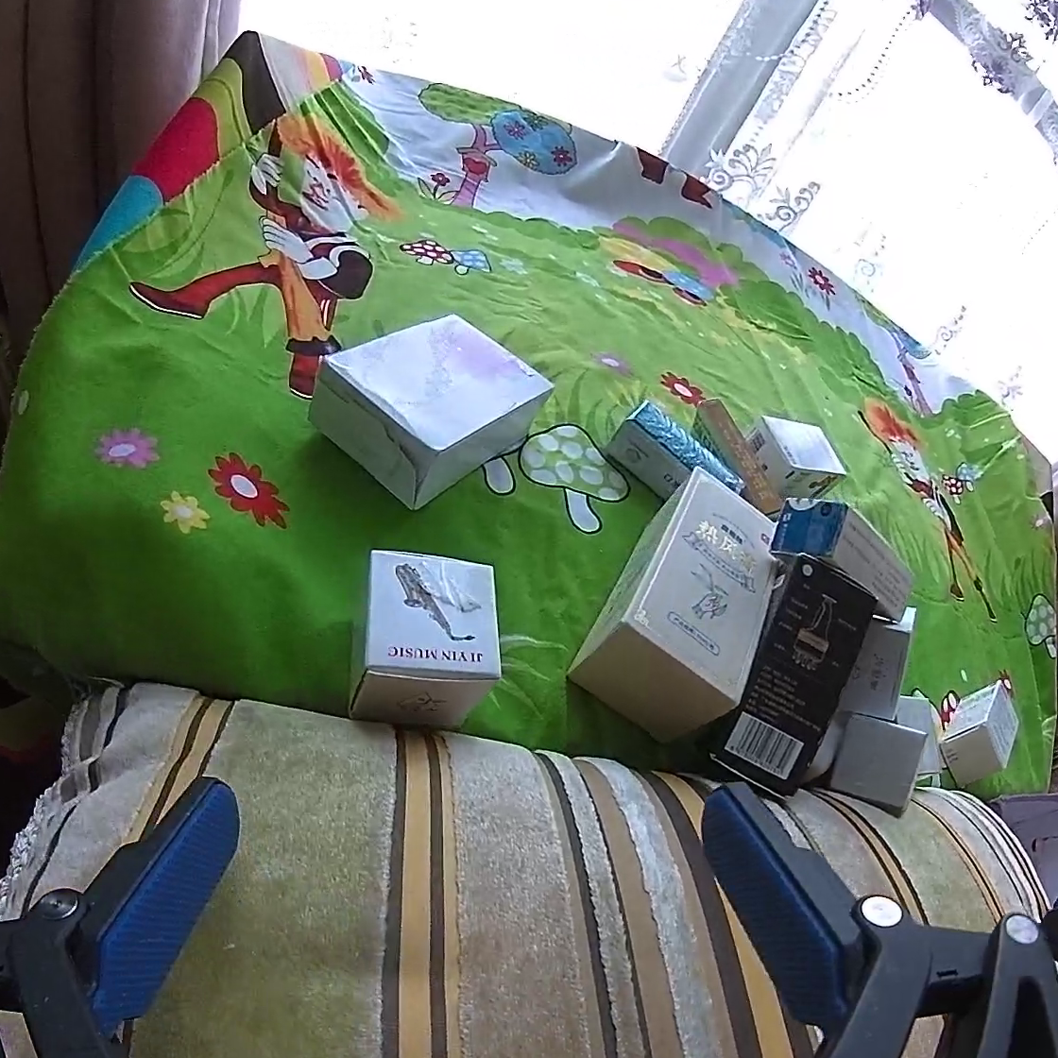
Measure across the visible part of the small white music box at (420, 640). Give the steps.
Physical span ≈ 4.0 cm
Endpoints: (363, 633), (500, 651)
Span in pixels = sqrt((500 - 363)^2 + (651 - 633)^2) = 138 px
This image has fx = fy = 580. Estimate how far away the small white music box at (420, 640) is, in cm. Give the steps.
Distance from the camera = focal length * physical span / span in pixels = 580 * 4.0 / 138 = 16.8 cm
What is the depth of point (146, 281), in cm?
20.3
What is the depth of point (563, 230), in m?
0.433
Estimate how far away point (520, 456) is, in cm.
27.3
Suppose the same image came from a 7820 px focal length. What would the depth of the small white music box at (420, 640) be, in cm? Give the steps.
Distance from the camera = focal length * physical span / span in pixels = 7820 * 4.0 / 138 = 226.7 cm
